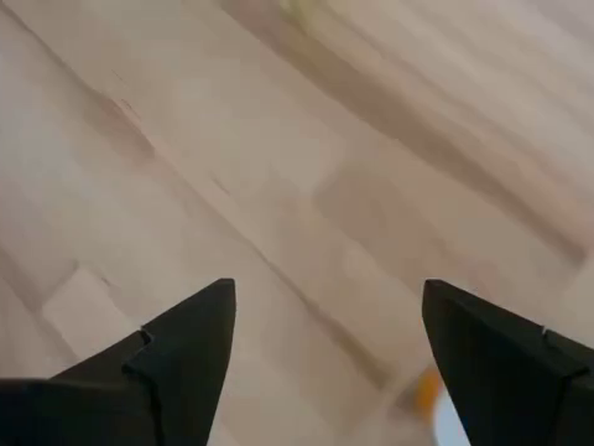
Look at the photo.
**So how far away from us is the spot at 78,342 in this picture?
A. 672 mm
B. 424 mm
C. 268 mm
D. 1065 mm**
C.

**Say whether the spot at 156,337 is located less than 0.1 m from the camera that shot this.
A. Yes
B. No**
A.

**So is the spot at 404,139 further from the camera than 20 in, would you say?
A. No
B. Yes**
A.

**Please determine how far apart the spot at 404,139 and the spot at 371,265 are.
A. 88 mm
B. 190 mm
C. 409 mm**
A.

